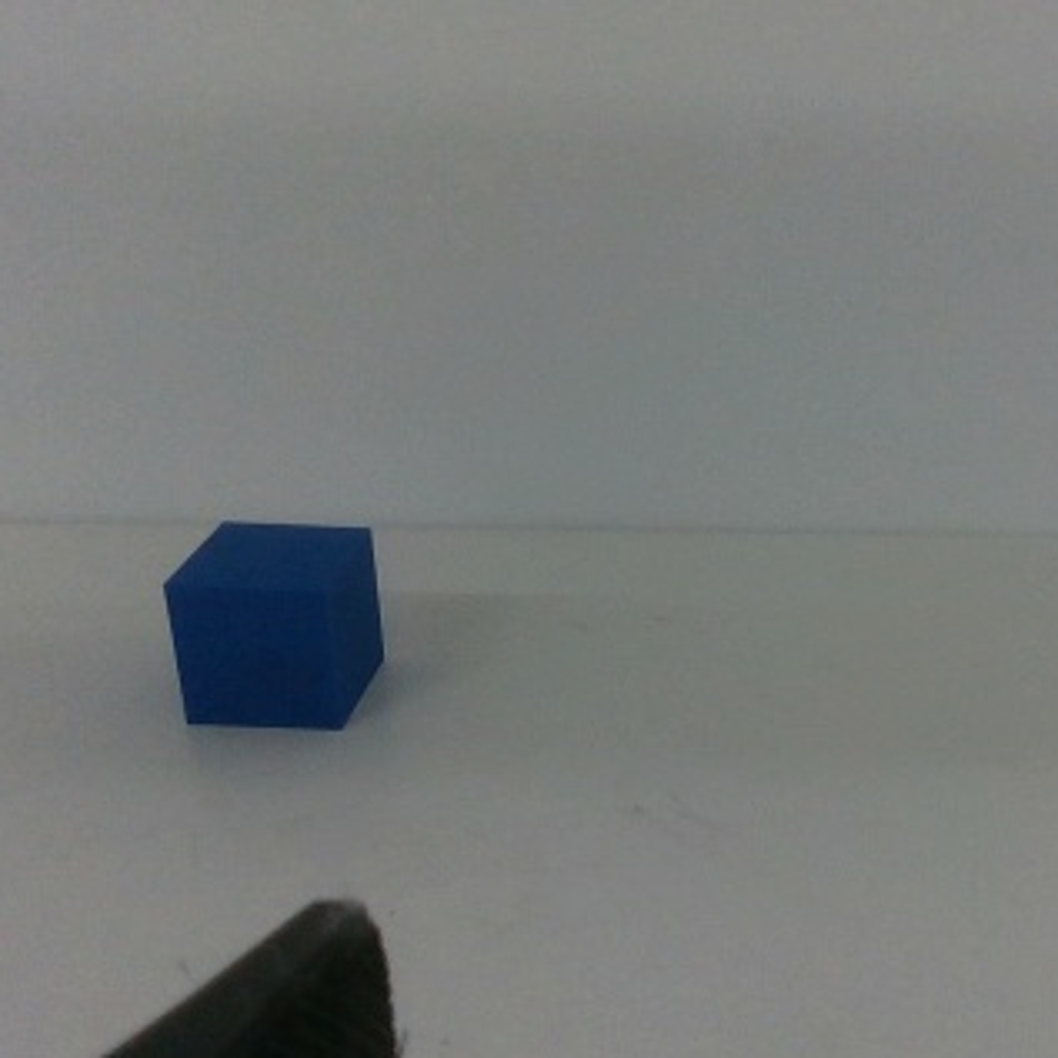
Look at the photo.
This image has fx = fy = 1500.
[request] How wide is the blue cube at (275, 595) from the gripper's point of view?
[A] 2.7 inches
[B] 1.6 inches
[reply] A
